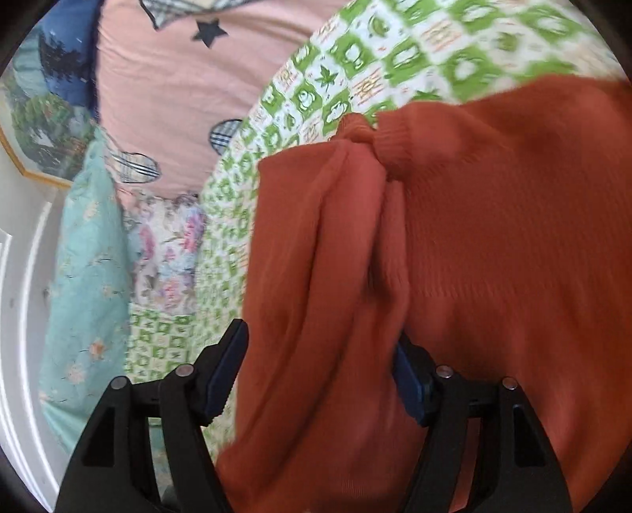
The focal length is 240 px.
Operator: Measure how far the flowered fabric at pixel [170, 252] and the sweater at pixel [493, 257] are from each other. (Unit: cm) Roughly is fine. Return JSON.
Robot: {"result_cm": 68}
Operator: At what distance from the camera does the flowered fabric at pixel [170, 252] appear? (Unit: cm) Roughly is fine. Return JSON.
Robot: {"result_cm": 58}
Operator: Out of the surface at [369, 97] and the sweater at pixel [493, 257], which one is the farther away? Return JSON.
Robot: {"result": "surface at [369, 97]"}
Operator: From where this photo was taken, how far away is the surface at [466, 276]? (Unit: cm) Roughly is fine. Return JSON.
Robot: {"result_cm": 8}
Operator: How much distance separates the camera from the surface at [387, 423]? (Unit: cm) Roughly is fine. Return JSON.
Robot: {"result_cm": 8}
